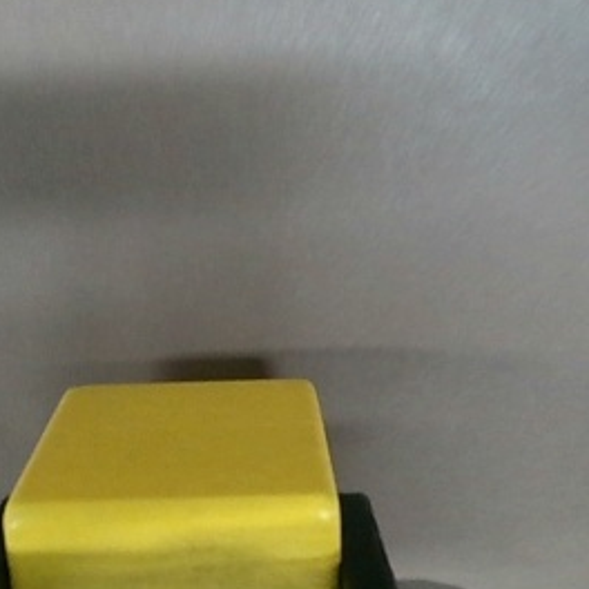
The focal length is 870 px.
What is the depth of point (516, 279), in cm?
18.9
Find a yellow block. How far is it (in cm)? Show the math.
Position in the image: (175, 514)
Endpoints: (12, 567), (338, 567)
Span in the image = 338 - 12 = 326 px
True span ≈ 4.8 cm
Depth = focal length · true span / span in the image = 870 · 4.8 / 326 = 12.8 cm
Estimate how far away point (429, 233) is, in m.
0.19
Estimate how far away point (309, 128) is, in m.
0.18
